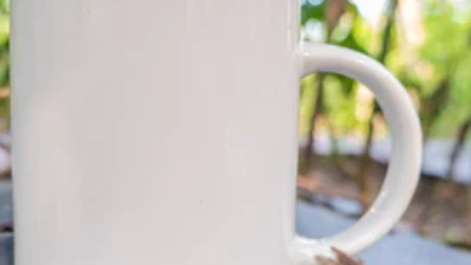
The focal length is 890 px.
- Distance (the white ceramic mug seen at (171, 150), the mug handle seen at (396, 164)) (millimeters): 82
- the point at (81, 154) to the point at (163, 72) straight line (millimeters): 32
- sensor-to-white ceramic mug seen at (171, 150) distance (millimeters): 243
